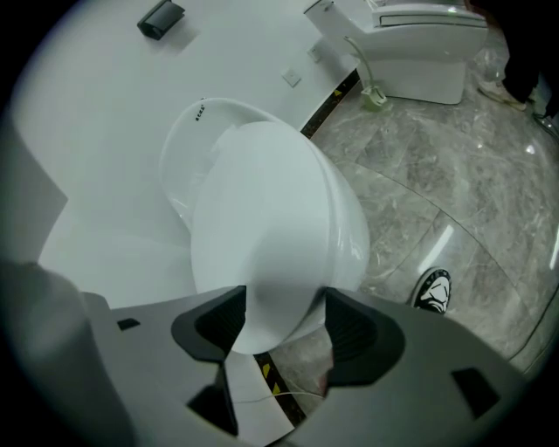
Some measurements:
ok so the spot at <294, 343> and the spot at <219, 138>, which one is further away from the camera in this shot The spot at <294, 343> is the farther one.
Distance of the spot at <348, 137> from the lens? The spot at <348, 137> sits about 58.7 cm away.
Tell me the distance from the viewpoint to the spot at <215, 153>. Maybe 34.7 cm.
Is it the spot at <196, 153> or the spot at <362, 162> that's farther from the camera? Probably the spot at <362, 162>.
